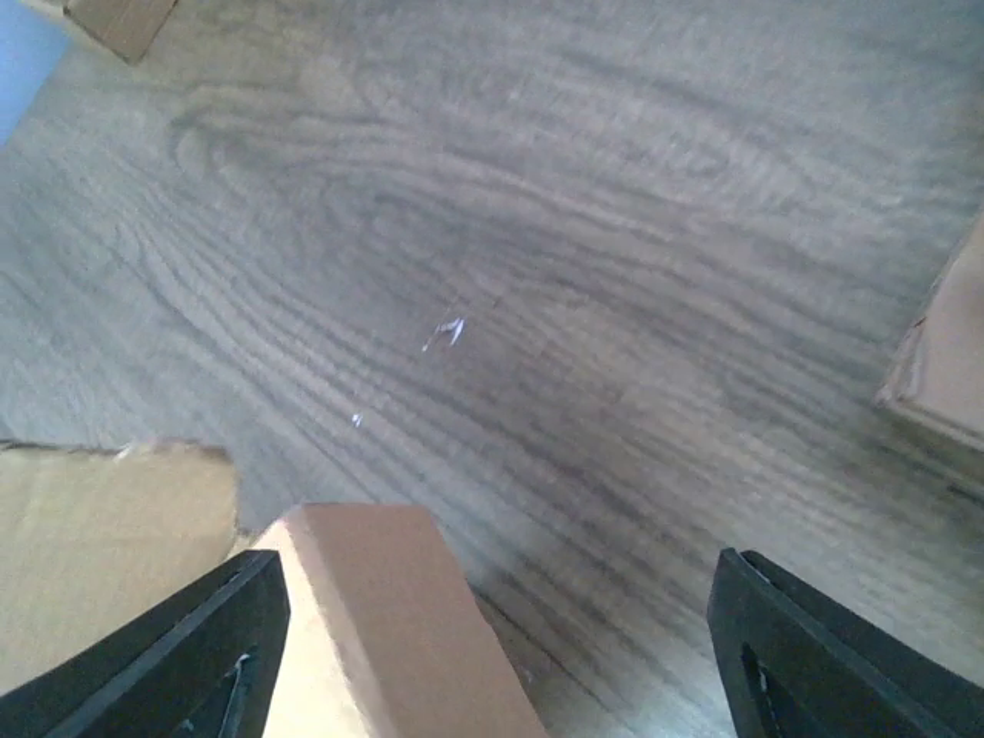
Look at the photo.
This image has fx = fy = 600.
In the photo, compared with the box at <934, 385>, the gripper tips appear lower.
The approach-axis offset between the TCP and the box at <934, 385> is 8.1 cm.
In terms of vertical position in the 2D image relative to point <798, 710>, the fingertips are further up.
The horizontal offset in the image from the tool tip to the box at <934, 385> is 12.4 cm to the right.
